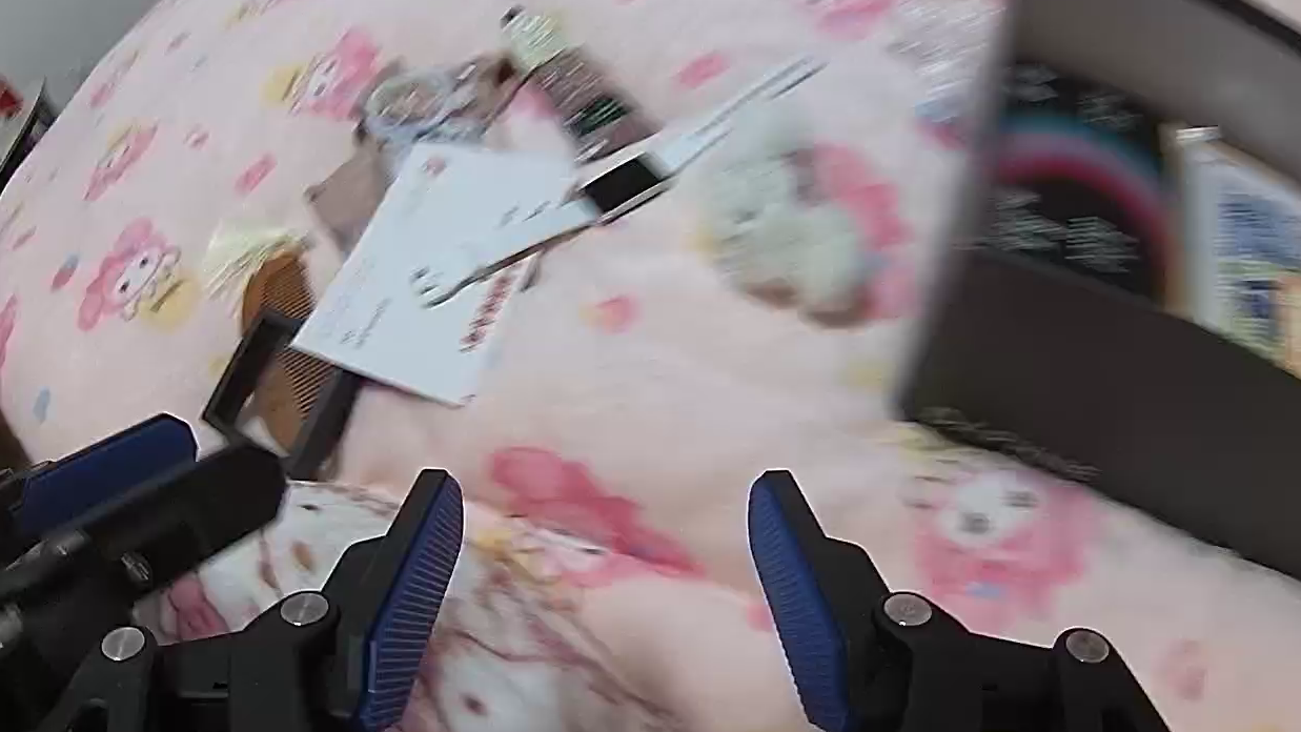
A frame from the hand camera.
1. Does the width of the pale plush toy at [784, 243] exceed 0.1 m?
No
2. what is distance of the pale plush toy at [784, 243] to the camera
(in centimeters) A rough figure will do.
Around 25 cm
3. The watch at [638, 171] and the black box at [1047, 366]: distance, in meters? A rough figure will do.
Around 0.21 m
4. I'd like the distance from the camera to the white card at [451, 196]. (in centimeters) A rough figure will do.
Around 32 cm
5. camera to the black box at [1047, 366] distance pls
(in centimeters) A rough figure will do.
Around 16 cm
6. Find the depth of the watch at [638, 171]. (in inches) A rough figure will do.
Around 12 in
